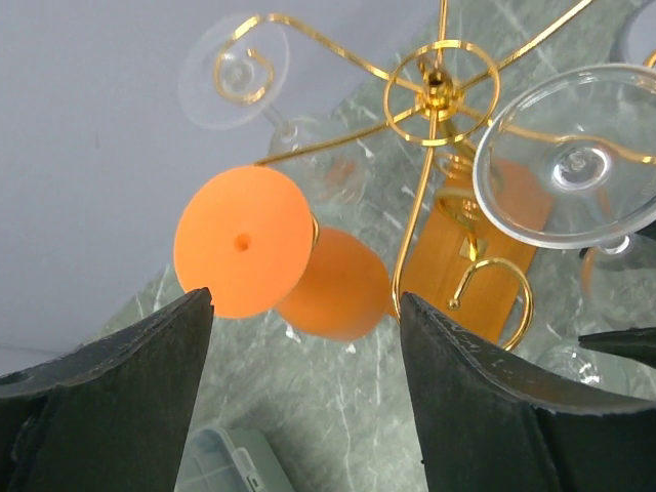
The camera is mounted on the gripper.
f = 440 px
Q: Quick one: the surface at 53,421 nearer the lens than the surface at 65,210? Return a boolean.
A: true
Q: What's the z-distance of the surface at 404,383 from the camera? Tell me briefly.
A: The scene depth at the surface at 404,383 is 0.494 m.
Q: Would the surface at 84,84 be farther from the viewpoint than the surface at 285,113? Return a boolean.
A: false
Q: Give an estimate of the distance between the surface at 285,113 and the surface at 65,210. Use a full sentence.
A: From the surface at 285,113 to the surface at 65,210 it is 0.288 m.
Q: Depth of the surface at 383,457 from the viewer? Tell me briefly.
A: The surface at 383,457 sits 0.481 m from the camera.
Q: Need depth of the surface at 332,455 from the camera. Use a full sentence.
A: Seen from the camera, the surface at 332,455 lies at a depth of 0.499 m.
